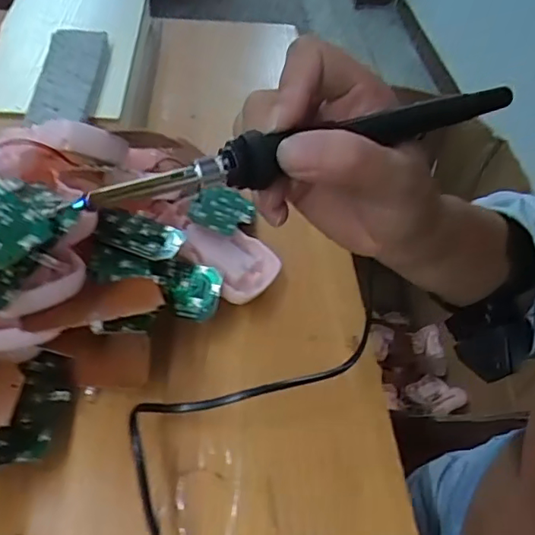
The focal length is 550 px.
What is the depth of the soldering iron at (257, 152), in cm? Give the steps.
Opposite edges: (55, 213), (513, 95)
Actual span across the line of sight: about 19.7 cm
Span in pixels = sqrt((513 - 55)^2 + (213 - 95)^2) = 473 px
Distance = focal length * actual span / span in pixels = 550 * 19.7 / 473 = 22.9 cm
